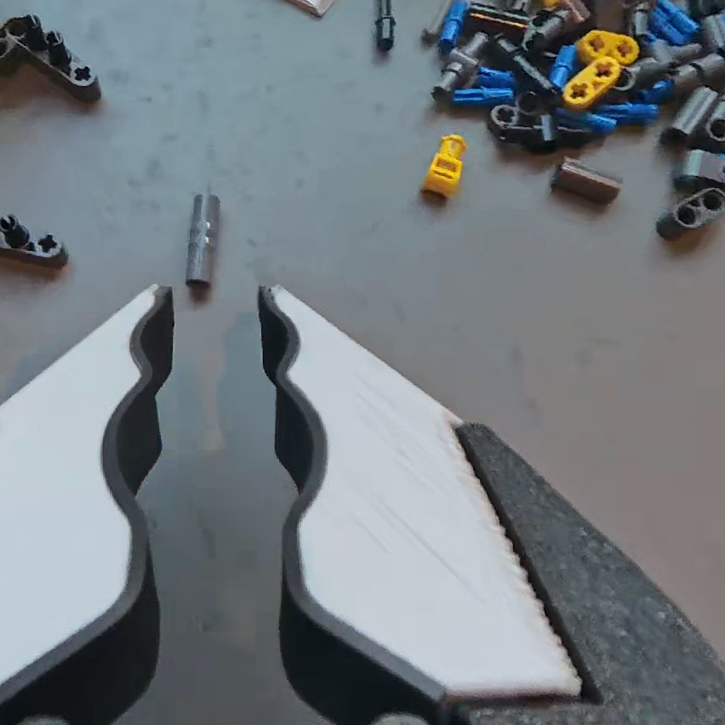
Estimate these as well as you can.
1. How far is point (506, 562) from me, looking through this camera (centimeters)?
8.2 centimeters or so.
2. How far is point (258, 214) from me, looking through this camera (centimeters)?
18.3 centimeters or so.
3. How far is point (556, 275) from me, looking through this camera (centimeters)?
19.5 centimeters or so.
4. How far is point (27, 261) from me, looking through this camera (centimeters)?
16.6 centimeters or so.
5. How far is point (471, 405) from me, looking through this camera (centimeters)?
18.1 centimeters or so.
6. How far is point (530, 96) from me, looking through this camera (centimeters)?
20.3 centimeters or so.
